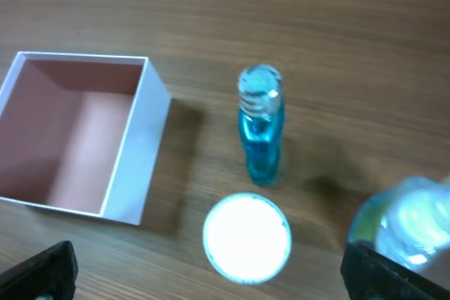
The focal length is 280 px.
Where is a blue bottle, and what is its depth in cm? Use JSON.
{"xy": [259, 80], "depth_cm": 20.3}
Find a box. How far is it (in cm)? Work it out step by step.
Pixel: (63, 155)
Opposite edges: (49, 208), (81, 54)
Apparent size = √((81 − 49)² + (208 − 54)²) = 157 px
Real size ≈ 21.5 cm
Distance from the camera = focal length × real size ÷ apparent size = 280 × 21.5 ÷ 157 = 38.3 cm
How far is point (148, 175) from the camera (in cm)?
36.8
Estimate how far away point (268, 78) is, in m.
0.202
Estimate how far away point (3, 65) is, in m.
0.496
